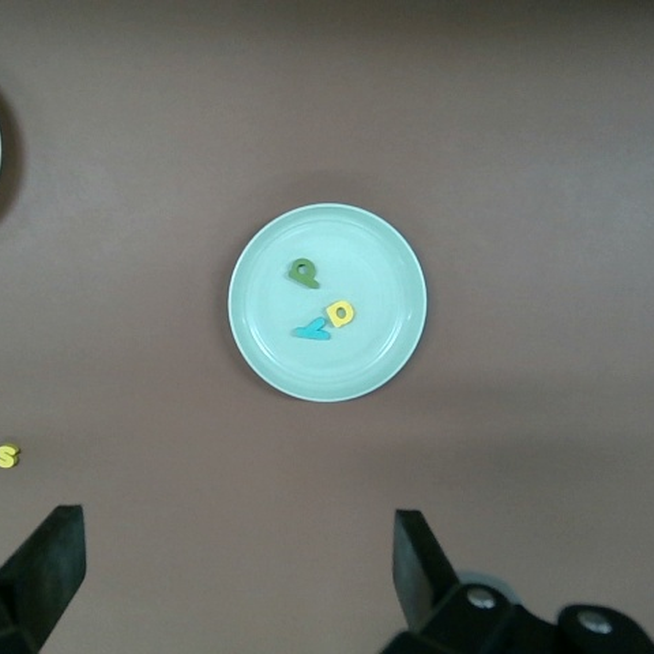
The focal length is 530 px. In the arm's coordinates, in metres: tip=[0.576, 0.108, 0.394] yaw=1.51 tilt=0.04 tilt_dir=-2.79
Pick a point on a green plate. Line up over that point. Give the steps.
Green plate: pixel (384, 274)
Spot straight below the gripper: (271, 357)
Gap right in the image ≈ 0.118 m
Gap up in the image ≈ 0.085 m
Image right, in the arm's axes = (cos(yaw), sin(yaw)) = (cos(1.51), sin(1.51)) = (0.061, 0.998)
Image up, in the arm's axes = (-sin(yaw), cos(yaw)) = (-0.998, 0.061)
Move = gap right * image right + gap up * image up = 0.118 * (0.061, 0.998) + 0.085 * (-0.998, 0.061) = (-0.078, 0.123) m
New position = tip + move = (0.576, 0.108) + (-0.078, 0.123) = (0.498, 0.231) m
Length of the move = sqrt((-0.078)^2 + 0.123^2) = 0.146 m
Already lined up (within 0.02 m)? 0.146 >= 0.02, so no
